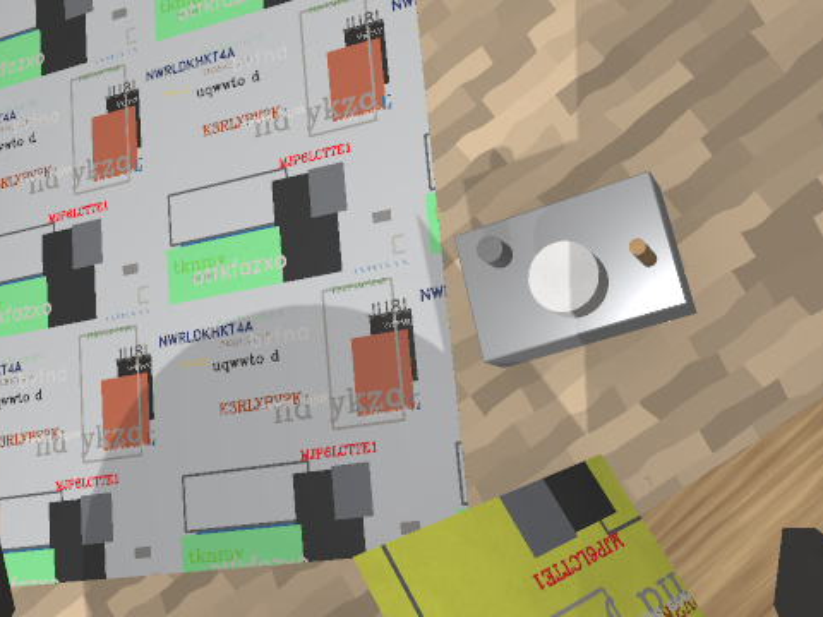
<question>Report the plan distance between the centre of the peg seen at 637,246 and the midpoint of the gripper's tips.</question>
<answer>~76 millimeters.</answer>
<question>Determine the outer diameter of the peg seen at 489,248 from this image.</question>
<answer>~9 millimeters.</answer>
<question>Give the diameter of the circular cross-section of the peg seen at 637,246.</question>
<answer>~5 millimeters.</answer>
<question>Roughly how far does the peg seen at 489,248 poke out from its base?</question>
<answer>~11 millimeters.</answer>
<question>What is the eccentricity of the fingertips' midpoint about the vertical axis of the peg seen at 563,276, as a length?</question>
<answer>~74 millimeters.</answer>
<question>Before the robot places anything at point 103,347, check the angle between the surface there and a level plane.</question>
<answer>~0 degrees.</answer>
